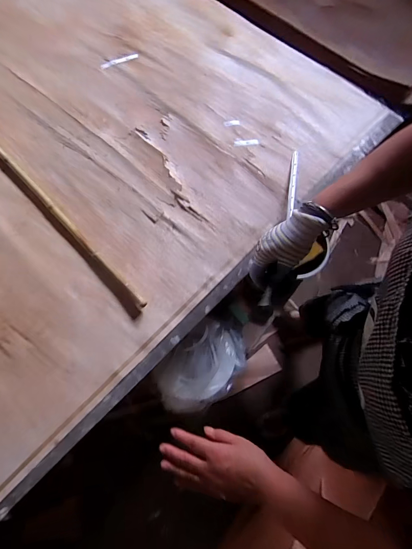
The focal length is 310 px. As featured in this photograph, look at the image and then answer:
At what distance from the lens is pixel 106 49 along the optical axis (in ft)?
2.598

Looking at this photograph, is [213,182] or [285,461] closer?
[213,182]

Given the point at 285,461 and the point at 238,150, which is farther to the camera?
the point at 285,461

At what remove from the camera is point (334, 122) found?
2.405 feet

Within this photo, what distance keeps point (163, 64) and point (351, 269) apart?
1.203m

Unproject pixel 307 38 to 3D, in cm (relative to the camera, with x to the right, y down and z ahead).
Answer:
(53.9, -124.6, 161.1)

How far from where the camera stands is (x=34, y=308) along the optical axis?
565mm

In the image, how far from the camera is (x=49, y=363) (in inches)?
21.27

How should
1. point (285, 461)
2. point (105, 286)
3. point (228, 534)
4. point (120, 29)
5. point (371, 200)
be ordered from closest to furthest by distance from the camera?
point (371, 200) < point (105, 286) < point (120, 29) < point (285, 461) < point (228, 534)

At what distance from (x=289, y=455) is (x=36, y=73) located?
1405 millimetres

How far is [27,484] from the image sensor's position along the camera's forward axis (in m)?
0.485

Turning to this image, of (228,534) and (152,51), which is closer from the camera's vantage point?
(152,51)

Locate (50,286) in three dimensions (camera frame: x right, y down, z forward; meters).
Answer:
(-0.295, 0.023, 0.577)

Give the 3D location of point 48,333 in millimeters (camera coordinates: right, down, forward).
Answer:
(-286, 106, 555)

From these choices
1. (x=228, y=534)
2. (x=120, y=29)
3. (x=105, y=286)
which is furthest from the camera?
(x=228, y=534)

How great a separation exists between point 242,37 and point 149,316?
2.640 ft

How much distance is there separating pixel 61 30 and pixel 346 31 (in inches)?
59.17

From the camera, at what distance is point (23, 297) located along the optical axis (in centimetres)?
57.1

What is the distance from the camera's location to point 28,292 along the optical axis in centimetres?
57.5

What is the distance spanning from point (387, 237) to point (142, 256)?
133.7 centimetres

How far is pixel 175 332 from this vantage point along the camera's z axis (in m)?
0.569

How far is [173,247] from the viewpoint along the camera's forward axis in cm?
61.5

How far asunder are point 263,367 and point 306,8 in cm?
186.3
